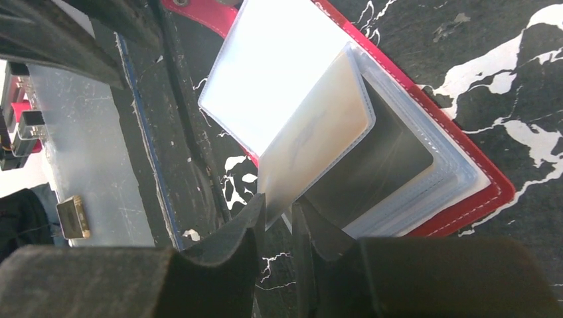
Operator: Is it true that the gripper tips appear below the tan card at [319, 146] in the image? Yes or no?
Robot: Yes.
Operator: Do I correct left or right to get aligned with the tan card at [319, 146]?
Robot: Right.
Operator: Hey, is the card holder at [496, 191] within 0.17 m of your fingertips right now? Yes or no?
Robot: Yes.
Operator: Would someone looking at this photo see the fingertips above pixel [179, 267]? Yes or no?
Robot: Yes.
